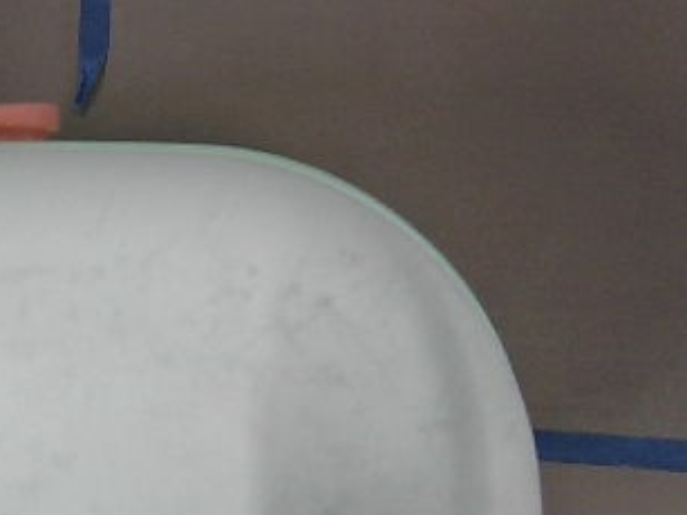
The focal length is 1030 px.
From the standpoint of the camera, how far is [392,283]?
15.2 cm

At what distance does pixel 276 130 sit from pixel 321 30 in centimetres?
3.3

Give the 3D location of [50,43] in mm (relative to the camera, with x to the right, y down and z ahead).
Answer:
(-93, -68, 323)

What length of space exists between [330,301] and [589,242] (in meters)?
0.193

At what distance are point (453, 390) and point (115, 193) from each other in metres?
0.058

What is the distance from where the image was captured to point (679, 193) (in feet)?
1.060

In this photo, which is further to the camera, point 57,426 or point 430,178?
point 430,178

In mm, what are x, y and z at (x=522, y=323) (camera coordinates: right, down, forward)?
(55, 20, 328)

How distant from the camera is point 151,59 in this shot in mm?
323

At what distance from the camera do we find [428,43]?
32.0cm

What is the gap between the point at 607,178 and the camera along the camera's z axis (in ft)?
1.060

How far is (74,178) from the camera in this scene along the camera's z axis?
0.157 metres

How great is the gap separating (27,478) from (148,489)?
0.018 meters

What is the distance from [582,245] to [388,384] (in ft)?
0.621

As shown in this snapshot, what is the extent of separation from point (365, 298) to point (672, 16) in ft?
0.678

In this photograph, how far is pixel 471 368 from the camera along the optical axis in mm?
156

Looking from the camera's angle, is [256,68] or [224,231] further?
[256,68]

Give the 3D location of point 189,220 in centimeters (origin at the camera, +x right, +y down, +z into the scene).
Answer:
(-2.3, -0.5, 15.0)

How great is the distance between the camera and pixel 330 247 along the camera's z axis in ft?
0.495

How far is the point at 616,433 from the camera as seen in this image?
0.331 metres

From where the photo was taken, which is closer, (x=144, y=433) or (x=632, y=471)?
(x=144, y=433)
